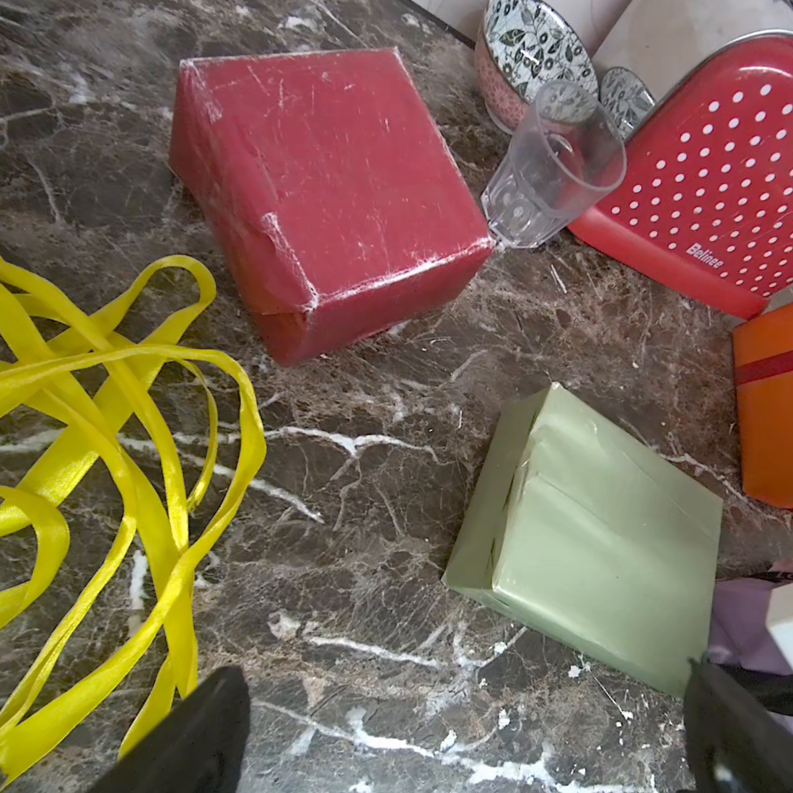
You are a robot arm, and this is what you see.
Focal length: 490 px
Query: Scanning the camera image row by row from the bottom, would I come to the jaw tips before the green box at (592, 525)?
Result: yes
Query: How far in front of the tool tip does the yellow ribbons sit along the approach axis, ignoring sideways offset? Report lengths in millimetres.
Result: 134
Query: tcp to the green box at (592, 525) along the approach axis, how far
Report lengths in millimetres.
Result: 172
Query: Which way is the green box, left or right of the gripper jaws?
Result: right
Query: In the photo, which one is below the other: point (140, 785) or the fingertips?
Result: point (140, 785)
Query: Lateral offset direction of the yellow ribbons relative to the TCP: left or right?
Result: left
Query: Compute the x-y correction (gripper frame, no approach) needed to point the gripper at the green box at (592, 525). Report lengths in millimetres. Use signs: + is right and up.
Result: (78, -99)
